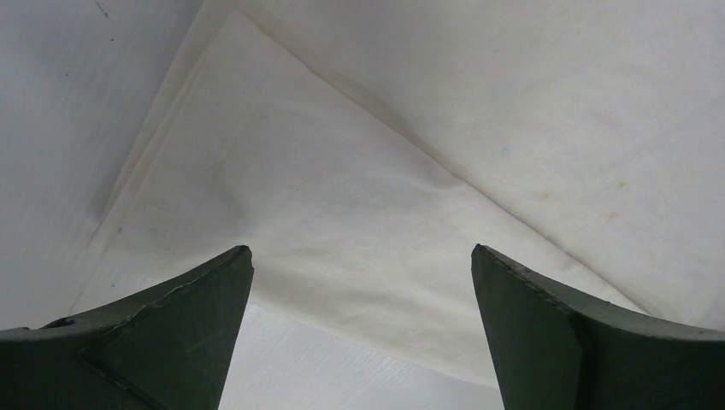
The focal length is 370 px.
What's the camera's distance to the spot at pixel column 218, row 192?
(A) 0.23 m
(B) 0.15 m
B
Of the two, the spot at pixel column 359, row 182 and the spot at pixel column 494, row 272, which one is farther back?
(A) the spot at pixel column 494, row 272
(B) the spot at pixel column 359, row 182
B
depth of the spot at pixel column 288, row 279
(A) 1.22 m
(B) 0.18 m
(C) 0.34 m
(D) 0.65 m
B
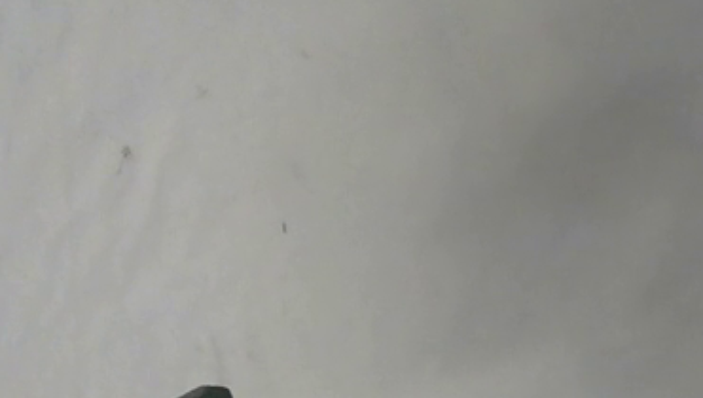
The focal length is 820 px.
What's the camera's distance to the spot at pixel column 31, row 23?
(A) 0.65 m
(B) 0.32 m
B
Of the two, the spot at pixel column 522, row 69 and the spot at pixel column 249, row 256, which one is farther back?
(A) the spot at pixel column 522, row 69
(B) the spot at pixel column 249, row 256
B
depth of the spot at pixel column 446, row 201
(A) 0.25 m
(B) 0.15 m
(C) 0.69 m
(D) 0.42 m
A
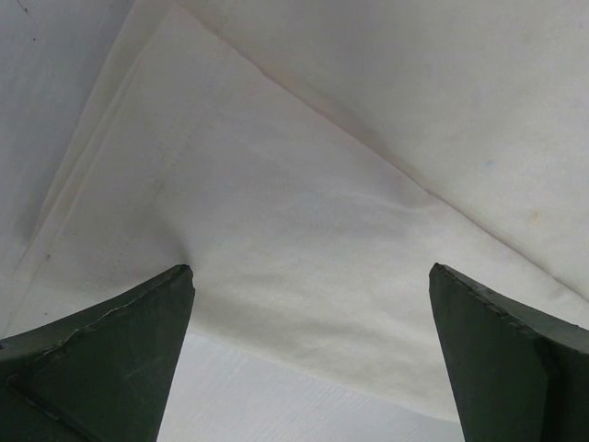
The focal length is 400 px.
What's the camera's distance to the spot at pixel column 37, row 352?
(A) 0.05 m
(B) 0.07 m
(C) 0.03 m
B
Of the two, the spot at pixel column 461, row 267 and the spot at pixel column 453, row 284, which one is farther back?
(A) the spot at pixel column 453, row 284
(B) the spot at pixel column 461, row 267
B
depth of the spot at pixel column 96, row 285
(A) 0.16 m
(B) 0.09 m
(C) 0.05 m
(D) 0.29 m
A
